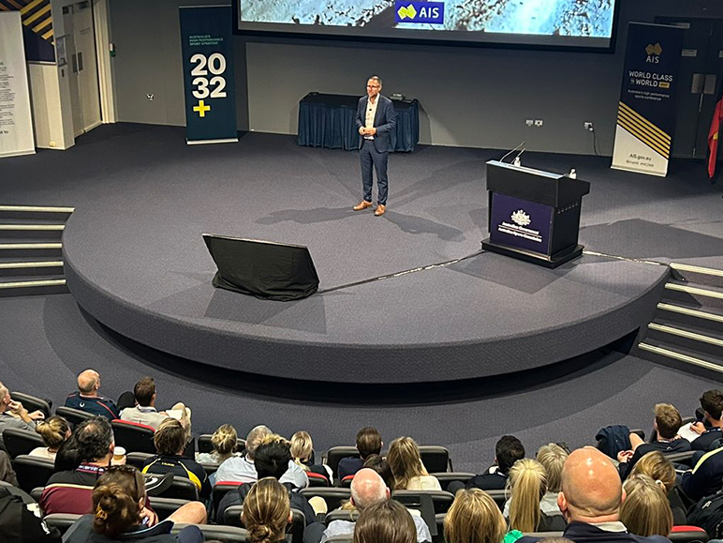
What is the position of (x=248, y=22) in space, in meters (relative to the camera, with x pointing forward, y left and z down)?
(13.08, 1.58, -3.49)

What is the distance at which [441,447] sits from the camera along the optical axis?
7.17 m

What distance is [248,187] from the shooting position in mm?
11661

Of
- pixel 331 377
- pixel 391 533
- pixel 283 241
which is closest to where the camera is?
pixel 391 533

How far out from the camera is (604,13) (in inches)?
462

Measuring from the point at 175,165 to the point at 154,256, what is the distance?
3.15 metres

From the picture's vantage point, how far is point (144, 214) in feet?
35.5

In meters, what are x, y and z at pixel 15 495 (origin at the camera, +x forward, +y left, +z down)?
(4.16, 1.50, 0.97)

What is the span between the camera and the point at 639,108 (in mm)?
11985

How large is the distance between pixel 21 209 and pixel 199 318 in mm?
3761

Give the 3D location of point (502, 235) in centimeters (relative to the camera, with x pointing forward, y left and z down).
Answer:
(970, -143, -37)

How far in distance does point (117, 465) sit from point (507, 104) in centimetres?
1007

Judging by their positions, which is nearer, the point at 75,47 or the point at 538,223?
the point at 538,223

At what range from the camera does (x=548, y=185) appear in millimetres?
8945

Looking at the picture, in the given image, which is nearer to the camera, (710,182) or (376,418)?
(376,418)

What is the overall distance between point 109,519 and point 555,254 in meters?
6.60

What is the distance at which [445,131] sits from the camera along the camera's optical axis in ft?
44.1

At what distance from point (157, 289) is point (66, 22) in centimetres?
586

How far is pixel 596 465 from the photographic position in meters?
3.16

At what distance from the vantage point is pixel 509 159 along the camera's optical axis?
12.3 metres

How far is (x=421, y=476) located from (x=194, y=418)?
317cm

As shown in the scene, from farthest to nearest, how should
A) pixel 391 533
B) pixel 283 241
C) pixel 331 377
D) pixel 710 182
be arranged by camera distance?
1. pixel 710 182
2. pixel 283 241
3. pixel 331 377
4. pixel 391 533

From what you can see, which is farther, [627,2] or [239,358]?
[627,2]
